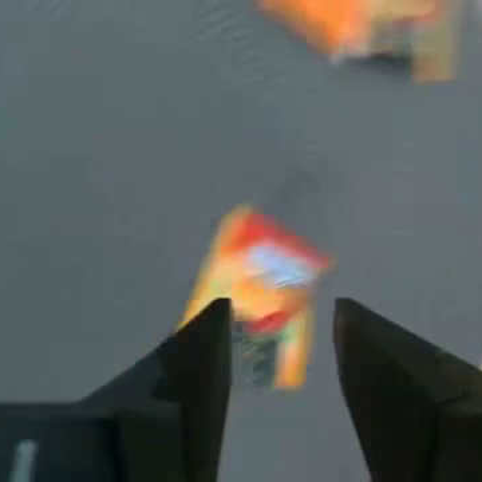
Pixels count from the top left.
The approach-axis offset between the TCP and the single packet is 9.9 cm.
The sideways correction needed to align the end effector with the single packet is 0.2 cm left.
